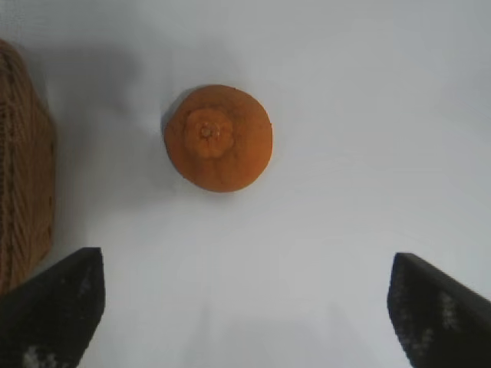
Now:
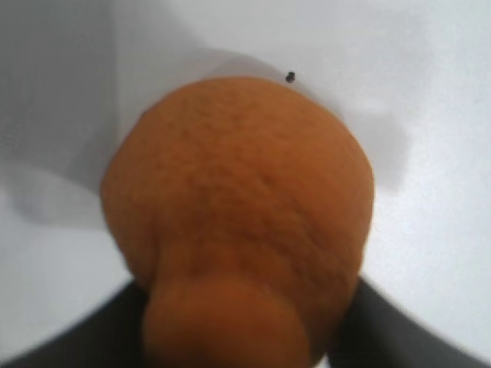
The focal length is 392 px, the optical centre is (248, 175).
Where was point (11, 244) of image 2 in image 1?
[92, 235]
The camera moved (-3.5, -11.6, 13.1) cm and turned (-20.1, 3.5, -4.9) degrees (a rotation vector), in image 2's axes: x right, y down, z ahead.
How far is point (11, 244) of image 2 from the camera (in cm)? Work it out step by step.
Match in image 1: (92, 235)
Lens distortion: small
Corrected for the turn = (92, 235) rotated by (20.1, -3.5, 4.9) degrees = (62, 80)
Shift in y = 80 − 244 = -164 px
Pixels from centre = 80 − 175 = -95 px
Depth = (focal length × move down − pixels from centre × move ahead) ÷ shift = (392 × (-11.6) − (-95) × 13.1) ÷ (-164) = (-4547.2 − (-1244.5)) ÷ (-164) = -3302.7 ÷ (-164) = 20.1 cm
